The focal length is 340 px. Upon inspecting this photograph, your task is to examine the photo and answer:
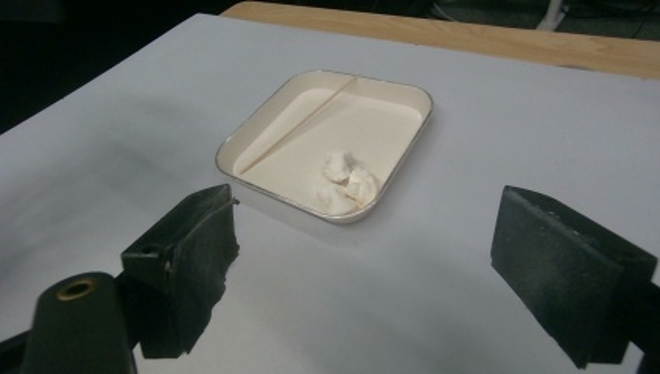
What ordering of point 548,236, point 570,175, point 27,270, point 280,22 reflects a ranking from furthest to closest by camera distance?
point 280,22, point 27,270, point 570,175, point 548,236

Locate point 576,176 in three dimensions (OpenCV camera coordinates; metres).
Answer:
(0.168, -0.007, 0.229)

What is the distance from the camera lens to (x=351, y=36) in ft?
1.365

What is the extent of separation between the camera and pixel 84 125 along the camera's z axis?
40.4 cm

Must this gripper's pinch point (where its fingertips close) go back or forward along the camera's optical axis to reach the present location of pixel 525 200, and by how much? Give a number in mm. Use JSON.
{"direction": "back", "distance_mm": 30}

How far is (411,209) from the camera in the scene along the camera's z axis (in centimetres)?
23.8

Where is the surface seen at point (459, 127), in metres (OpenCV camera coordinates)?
(0.108, -0.050, 0.281)

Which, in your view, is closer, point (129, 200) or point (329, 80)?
point (129, 200)

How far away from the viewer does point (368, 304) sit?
0.201 meters

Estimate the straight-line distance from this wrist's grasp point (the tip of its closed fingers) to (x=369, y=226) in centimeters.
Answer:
12.6

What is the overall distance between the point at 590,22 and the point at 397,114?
167.1 centimetres

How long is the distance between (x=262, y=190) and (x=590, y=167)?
232 millimetres

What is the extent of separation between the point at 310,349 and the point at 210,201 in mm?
140

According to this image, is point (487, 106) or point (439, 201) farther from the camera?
point (487, 106)

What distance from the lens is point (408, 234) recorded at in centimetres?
22.5

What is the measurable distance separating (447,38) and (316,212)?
1.012 ft

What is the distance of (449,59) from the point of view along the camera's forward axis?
345 millimetres

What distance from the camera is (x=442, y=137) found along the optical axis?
0.277 metres

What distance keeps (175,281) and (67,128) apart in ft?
1.490

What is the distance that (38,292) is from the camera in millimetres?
255

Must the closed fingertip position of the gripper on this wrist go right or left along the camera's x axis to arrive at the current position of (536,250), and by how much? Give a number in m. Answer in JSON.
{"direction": "right", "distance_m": 0.039}

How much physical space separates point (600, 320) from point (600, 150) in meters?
0.231

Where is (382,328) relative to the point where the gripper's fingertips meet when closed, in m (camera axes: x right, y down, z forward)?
(0.021, 0.073, 0.078)

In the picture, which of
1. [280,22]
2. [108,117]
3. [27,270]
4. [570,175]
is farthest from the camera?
[280,22]

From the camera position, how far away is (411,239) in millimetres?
223

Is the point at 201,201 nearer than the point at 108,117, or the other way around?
the point at 201,201

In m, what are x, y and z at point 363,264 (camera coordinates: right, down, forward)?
(0.022, 0.050, 0.218)
